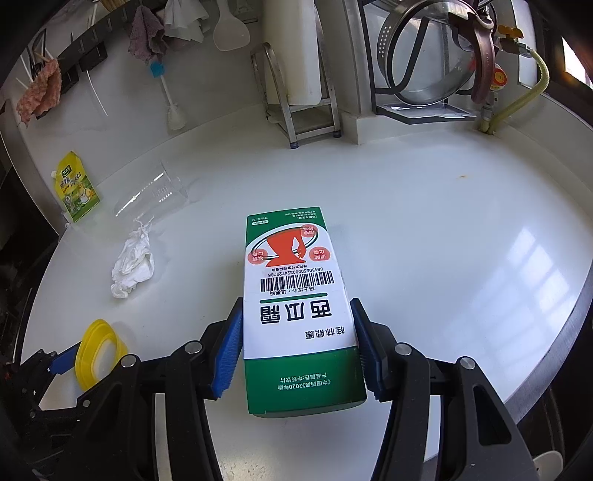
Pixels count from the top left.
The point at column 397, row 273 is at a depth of 15.3 cm.
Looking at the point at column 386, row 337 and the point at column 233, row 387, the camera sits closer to the point at column 386, row 337.
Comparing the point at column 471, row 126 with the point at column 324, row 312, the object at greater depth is the point at column 471, row 126.
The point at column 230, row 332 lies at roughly 8.7 cm from the camera.
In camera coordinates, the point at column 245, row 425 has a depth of 10.4 cm.
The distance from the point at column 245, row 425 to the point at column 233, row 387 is 2.6 cm.
